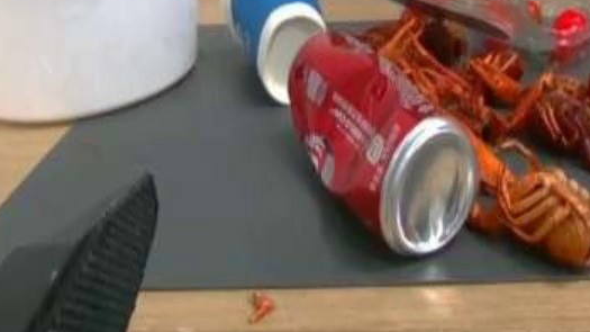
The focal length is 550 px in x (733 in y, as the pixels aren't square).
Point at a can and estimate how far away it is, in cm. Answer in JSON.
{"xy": [389, 153], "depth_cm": 25.2}
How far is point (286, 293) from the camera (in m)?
0.255
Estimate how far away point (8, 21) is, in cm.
37.6
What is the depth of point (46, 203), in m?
0.321
